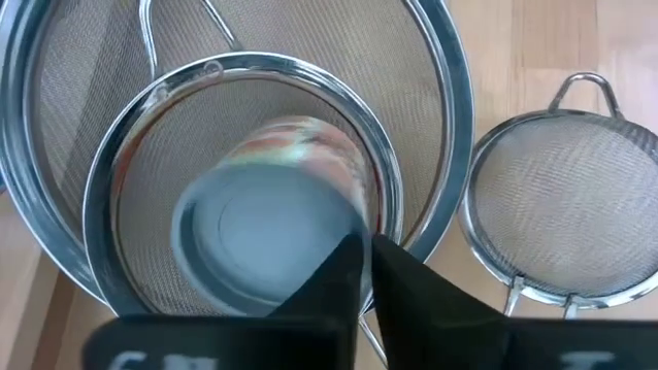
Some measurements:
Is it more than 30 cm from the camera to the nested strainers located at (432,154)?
no

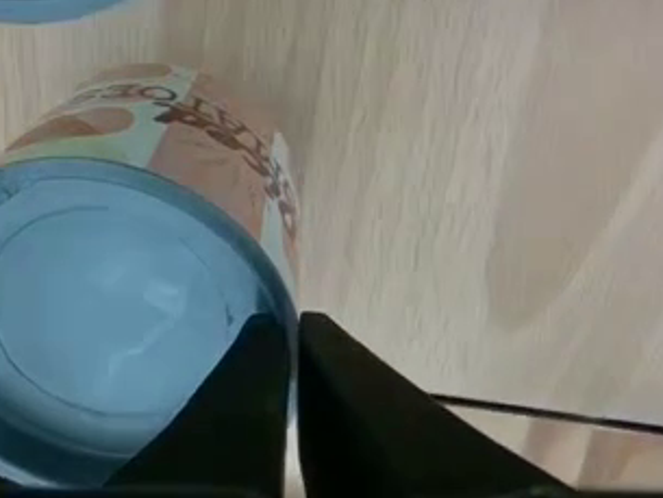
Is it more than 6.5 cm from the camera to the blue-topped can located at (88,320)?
yes

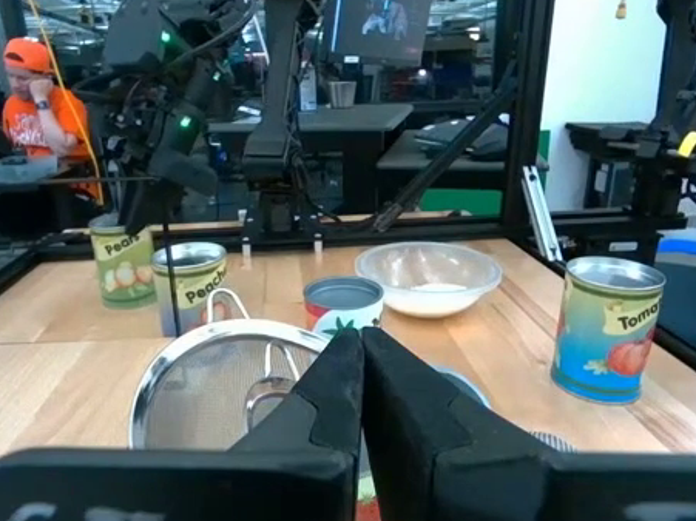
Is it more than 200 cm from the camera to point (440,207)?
no

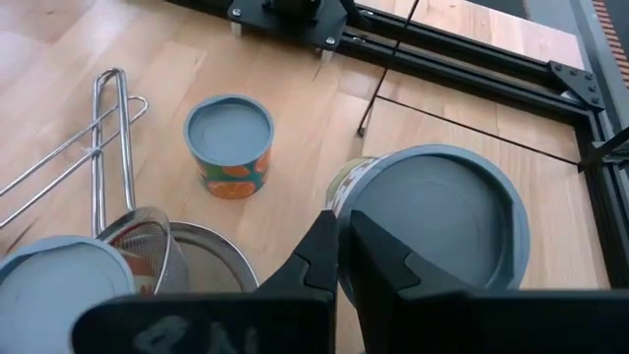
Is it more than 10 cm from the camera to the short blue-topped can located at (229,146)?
yes

